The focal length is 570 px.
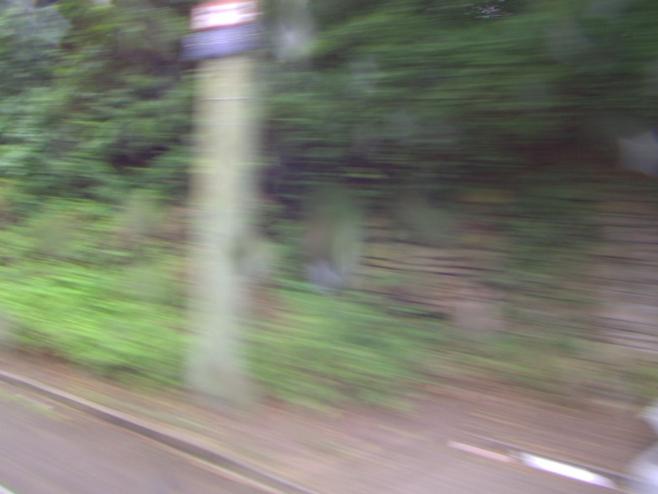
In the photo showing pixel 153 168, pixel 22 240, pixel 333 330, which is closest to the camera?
pixel 333 330

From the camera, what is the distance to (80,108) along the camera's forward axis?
27.7 ft

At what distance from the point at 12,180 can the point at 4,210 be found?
0.41m

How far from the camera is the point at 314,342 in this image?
4.60m

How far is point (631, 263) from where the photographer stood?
5689 millimetres

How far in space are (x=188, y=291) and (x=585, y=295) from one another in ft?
12.8

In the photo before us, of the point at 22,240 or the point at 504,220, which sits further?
the point at 22,240

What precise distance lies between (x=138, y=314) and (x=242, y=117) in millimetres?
2186

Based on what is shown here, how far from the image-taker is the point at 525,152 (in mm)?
6163

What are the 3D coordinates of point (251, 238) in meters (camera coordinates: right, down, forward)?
(-1.02, -0.10, 7.26)

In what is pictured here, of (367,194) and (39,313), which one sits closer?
(39,313)

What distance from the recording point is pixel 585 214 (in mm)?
5656

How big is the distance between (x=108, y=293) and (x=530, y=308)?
14.2ft

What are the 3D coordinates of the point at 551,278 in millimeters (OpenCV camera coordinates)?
(2175, 299, 5811)

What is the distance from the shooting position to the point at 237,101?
14.2ft

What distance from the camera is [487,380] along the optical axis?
5.32 m

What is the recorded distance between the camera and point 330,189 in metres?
7.52

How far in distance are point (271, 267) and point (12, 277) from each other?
2.96 metres

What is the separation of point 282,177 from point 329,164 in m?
0.97

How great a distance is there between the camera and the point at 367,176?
676 cm

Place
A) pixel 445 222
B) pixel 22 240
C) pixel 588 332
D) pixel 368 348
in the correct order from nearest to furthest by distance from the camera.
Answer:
pixel 368 348, pixel 588 332, pixel 445 222, pixel 22 240

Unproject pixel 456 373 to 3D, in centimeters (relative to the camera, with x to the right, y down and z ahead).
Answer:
(116, 113, 534)

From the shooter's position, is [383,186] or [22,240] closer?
[383,186]
